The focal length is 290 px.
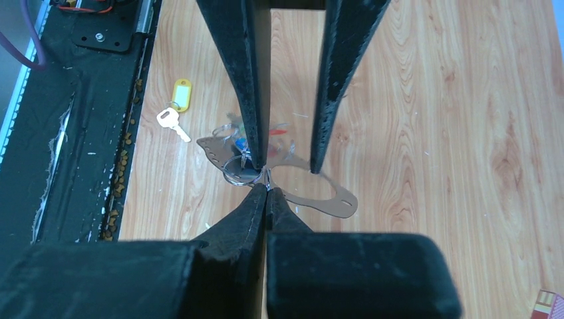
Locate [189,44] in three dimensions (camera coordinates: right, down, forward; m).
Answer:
(-0.126, -0.159, 0.400)

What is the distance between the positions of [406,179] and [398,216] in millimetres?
56

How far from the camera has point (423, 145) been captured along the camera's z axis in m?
0.430

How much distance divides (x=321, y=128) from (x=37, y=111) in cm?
38.6

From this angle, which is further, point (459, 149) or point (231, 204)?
point (459, 149)

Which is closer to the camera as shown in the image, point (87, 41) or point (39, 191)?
point (39, 191)

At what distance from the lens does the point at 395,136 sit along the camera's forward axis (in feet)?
1.392

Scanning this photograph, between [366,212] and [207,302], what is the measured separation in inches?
14.52

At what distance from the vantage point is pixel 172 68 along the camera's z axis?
15.26 inches

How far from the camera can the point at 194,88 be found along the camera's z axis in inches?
15.24

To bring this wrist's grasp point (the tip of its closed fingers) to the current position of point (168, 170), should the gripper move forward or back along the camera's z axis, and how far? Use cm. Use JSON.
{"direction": "forward", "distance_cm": 20.7}

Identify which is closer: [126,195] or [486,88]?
[126,195]

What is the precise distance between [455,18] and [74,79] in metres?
0.609

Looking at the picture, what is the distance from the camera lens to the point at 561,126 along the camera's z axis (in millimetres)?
485

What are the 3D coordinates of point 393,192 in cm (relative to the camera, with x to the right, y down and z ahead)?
(16.2, 4.9, 40.4)

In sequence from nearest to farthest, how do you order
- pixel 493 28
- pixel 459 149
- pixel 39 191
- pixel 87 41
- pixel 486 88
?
1. pixel 39 191
2. pixel 87 41
3. pixel 459 149
4. pixel 486 88
5. pixel 493 28

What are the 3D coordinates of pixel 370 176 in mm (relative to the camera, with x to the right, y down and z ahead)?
(129, 26, 403)

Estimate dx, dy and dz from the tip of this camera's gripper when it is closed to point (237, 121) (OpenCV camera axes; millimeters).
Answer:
(-51, -66, 236)

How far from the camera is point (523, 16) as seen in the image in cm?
52.9

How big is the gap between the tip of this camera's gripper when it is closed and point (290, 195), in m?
0.231

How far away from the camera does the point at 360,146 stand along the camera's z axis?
0.411 meters

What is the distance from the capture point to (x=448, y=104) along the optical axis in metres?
0.455

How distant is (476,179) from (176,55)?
1.572 ft

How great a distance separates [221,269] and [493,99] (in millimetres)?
577

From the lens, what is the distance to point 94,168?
342mm

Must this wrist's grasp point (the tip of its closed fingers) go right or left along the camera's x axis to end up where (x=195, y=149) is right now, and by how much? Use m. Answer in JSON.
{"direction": "left", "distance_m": 0.101}

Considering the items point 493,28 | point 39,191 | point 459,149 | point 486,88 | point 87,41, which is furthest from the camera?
point 493,28
